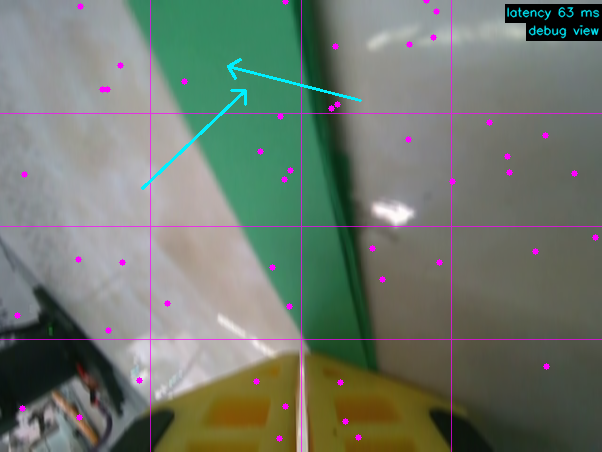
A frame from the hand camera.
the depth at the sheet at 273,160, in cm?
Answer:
Maybe 7.0 cm.
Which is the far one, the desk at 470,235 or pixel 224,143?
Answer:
Farther: pixel 224,143
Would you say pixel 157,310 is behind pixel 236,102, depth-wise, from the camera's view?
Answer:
Yes.
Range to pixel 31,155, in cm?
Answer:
Around 20.9 cm.
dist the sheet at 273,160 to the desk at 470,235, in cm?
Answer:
Best guess: 3.7 cm.
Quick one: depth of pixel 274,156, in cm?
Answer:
Depth: 7.0 cm.
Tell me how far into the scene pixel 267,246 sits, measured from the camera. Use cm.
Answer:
8.4 cm.
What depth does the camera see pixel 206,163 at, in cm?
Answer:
Maybe 8.7 cm.
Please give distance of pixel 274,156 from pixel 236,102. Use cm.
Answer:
Around 1.3 cm, point to point.
